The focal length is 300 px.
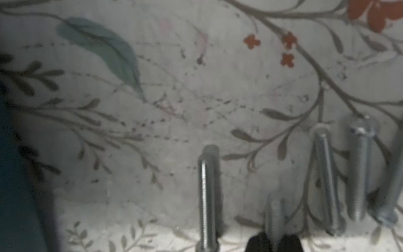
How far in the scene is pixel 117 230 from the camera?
0.380 ft

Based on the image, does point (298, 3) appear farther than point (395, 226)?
No

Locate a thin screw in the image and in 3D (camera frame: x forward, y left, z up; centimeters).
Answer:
(275, 213), at (9.8, -2.4, -2.6)

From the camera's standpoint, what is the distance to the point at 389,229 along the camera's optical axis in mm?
95

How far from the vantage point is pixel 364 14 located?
0.226 ft

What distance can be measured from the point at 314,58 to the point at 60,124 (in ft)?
0.250

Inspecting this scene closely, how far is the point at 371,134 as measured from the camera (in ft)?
0.263

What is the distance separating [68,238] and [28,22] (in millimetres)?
67

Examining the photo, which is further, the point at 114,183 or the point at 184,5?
the point at 114,183

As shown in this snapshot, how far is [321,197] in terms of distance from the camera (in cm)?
9.5

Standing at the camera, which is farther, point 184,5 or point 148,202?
point 148,202

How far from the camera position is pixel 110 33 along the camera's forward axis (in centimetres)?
8.7

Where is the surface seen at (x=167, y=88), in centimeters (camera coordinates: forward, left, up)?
(9.0, 0.9, 1.1)

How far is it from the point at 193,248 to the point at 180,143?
3.8cm

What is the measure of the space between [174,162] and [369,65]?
64mm

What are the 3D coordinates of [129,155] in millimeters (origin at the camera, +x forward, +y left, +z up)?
(102, 20, -7)

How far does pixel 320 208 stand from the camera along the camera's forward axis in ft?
0.318

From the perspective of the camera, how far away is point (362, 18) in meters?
0.070
